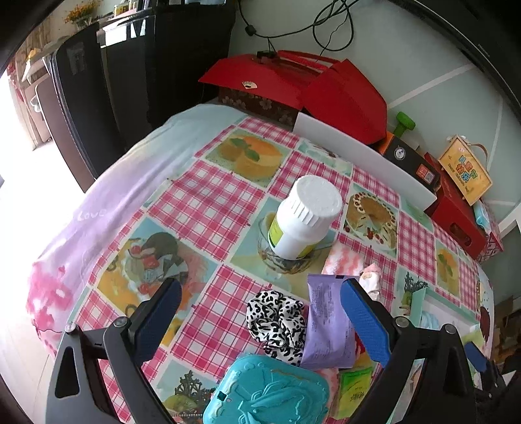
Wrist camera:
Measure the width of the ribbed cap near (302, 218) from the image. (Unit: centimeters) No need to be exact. about 5 centimeters
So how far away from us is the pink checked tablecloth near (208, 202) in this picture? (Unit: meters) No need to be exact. about 0.26 meters
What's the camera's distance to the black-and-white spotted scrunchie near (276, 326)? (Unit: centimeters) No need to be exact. about 17 centimeters
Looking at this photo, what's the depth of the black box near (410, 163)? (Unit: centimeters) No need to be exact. about 34 centimeters
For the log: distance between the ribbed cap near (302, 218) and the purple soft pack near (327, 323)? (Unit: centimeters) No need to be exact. about 10 centimeters
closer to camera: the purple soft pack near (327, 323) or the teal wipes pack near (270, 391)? the teal wipes pack
